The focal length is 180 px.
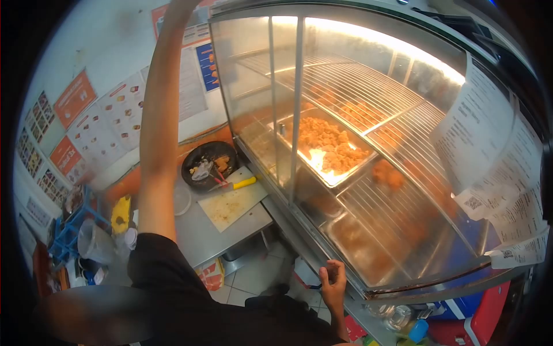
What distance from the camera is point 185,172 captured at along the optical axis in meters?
0.968

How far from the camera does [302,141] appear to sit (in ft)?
1.948

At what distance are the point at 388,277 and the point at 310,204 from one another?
0.448 metres

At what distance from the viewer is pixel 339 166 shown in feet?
1.828

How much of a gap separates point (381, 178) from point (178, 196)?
1008 millimetres

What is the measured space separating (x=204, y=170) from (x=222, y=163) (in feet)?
0.395

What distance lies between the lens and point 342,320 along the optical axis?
337 millimetres

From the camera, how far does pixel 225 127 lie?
1151 millimetres

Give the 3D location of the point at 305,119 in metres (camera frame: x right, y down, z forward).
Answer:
(0.078, -0.237, 0.663)

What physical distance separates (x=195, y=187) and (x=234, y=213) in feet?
0.986

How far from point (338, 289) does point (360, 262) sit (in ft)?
0.708

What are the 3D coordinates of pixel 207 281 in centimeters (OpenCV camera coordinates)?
(-65.8, 85.5, 120.4)

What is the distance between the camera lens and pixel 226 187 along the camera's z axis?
3.055 ft

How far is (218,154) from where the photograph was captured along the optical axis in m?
1.081

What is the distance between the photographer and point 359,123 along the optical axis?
0.673 meters

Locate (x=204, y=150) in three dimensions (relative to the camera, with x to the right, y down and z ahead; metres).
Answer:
(-0.552, -0.202, 1.114)

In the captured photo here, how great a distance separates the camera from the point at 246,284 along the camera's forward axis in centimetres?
135.2

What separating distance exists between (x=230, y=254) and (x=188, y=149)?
0.915 metres
